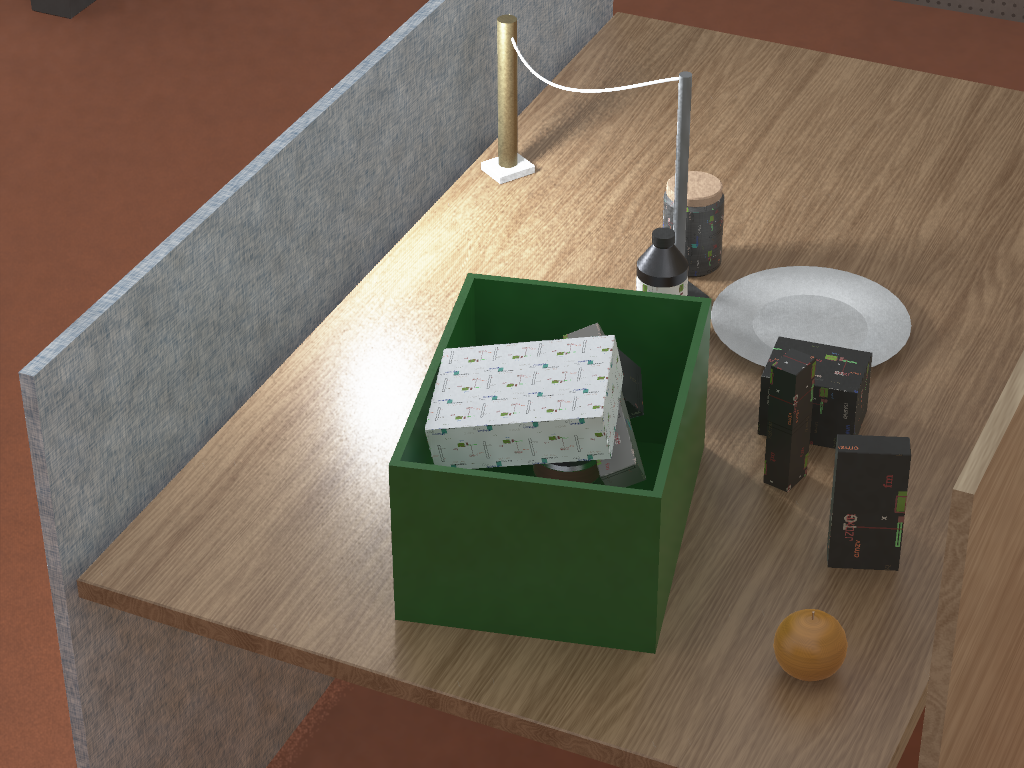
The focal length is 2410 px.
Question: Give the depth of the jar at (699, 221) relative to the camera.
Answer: 3.28m

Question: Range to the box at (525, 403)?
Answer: 2.69m

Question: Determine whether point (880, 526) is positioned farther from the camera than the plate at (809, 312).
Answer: no

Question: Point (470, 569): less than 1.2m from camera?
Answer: no

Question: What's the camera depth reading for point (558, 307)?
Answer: 2.93m

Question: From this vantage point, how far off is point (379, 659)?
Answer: 2.69m

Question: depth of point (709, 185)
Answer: 3.29m

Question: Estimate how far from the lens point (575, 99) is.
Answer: 3.77m

